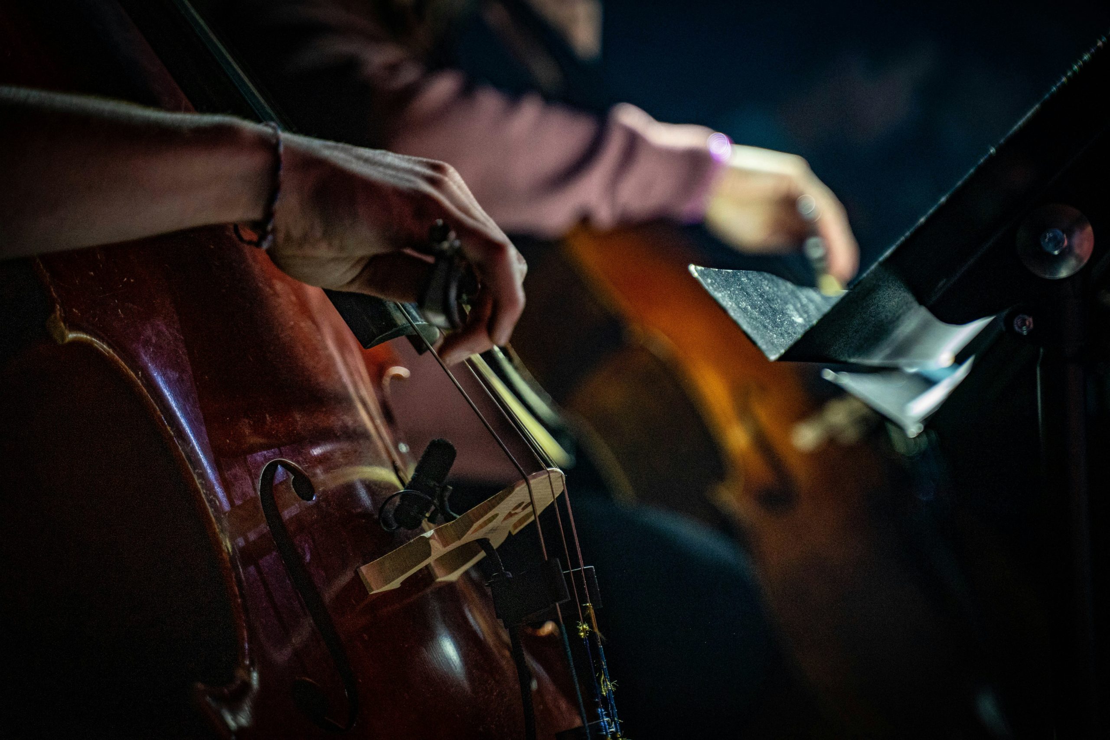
From the look of it, the beaded bracelet at (271, 203) is 35 centimetres from the camera.
The f-hole at (310, 600) lies at roughly 38 centimetres from the camera.
The distance between the lens and the surface at (260, 208) is 35 centimetres.
The segment joining the f-hole at (310, 600) and the beaded bracelet at (271, 203) has a length of 18 centimetres.
